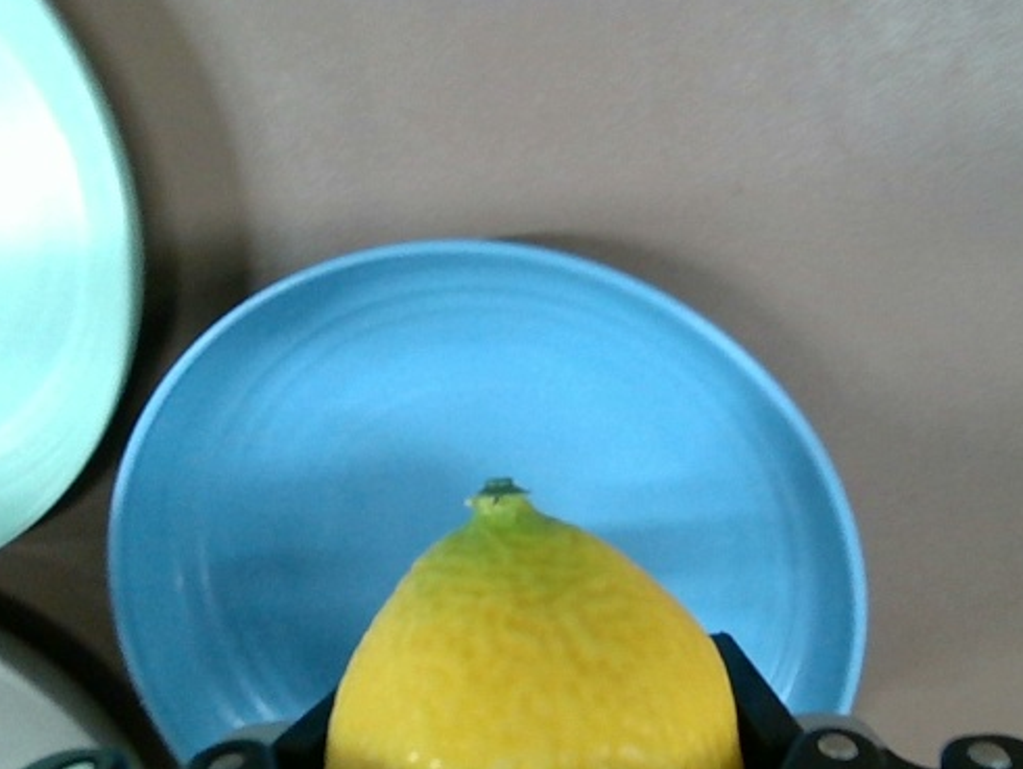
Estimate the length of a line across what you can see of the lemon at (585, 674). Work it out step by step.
True size ≈ 5.3 cm
Opposite edges: (345, 674), (727, 674)
Size in pixels = 727 - 345 = 382 px
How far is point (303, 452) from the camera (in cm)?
21.8
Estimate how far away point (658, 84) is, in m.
0.198
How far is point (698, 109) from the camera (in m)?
0.199
